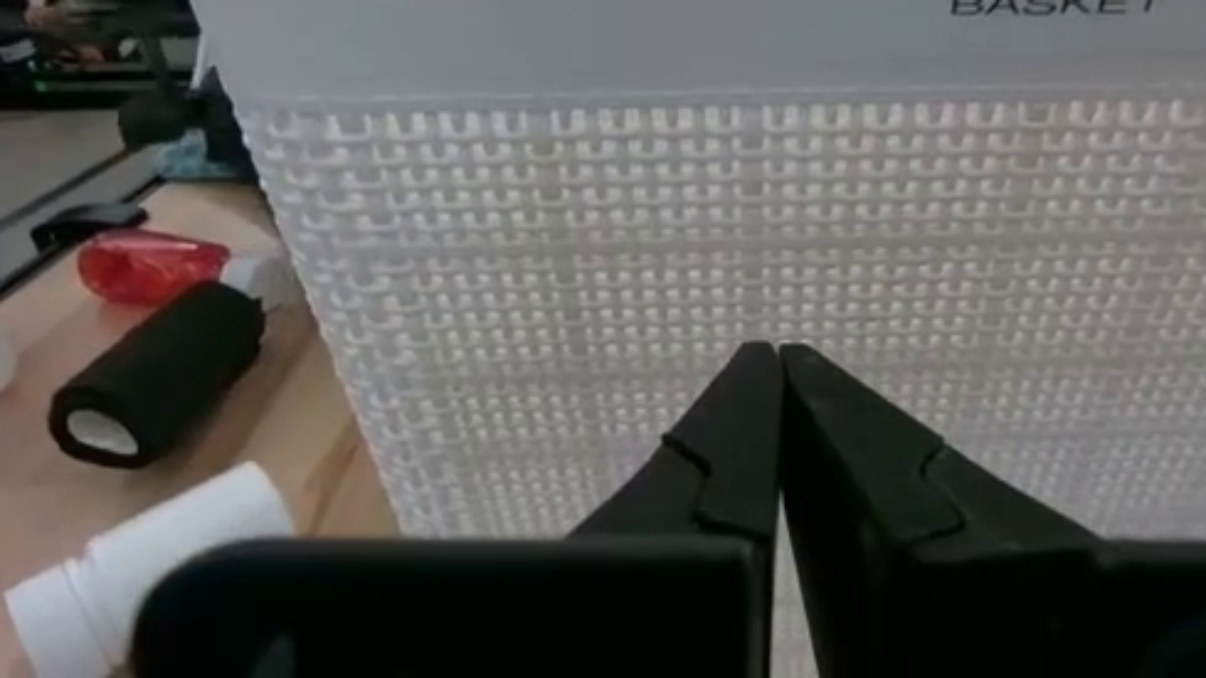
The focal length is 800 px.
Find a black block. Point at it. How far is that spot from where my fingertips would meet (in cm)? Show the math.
Where the fingertips would meet: at (772, 372), depth ≈ 10.9 cm
Black block: at (161, 371), depth ≈ 31.6 cm
Forward = object depth - fingertip depth = 31.6 - 10.9 = 20.7 cm
Right of the fingertips ≈ -22.3 cm
Down from the fingertips ≈ 3.5 cm
Straight-line distance = sqrt(forward^2 + right^2 + down^2) = sqrt(20.7^2 + (-22.3)^2 + 3.5^2) = 30.6 cm
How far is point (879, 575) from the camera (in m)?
0.061
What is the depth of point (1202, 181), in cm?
11.5
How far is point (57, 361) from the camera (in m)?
0.378
